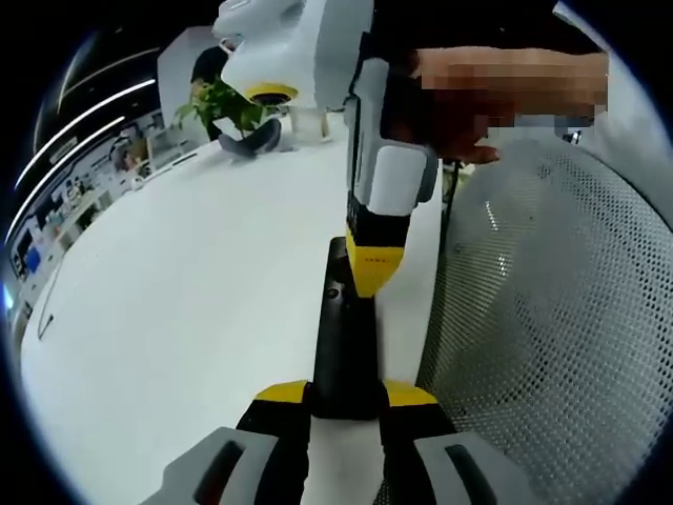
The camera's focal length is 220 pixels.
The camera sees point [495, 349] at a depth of 11.5 centimeters.
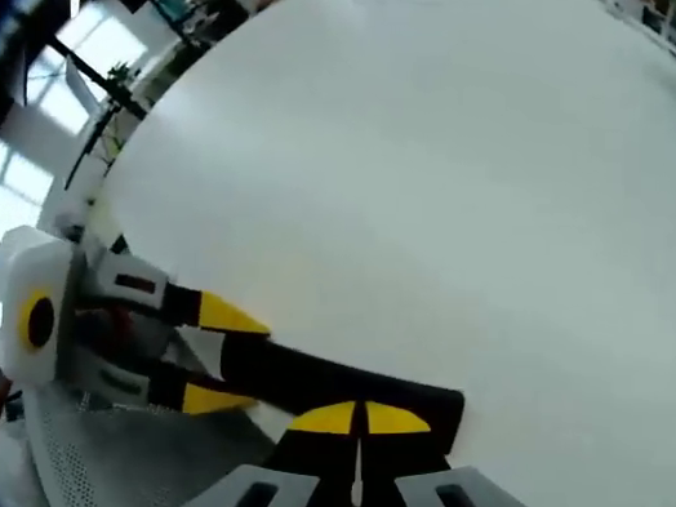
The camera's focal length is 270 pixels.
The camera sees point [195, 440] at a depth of 14.9 centimeters.
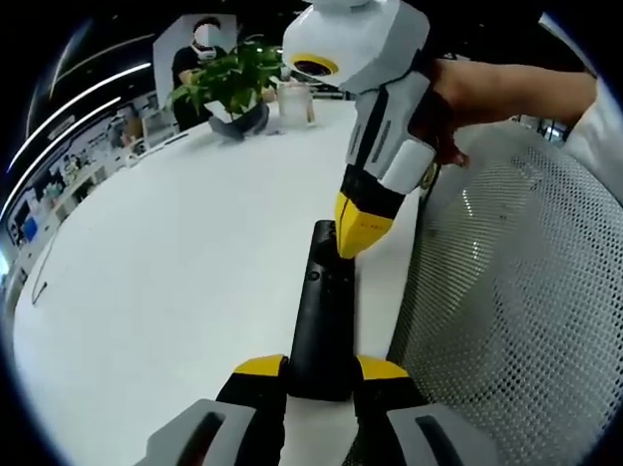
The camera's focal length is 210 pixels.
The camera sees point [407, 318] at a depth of 15.4 centimeters.
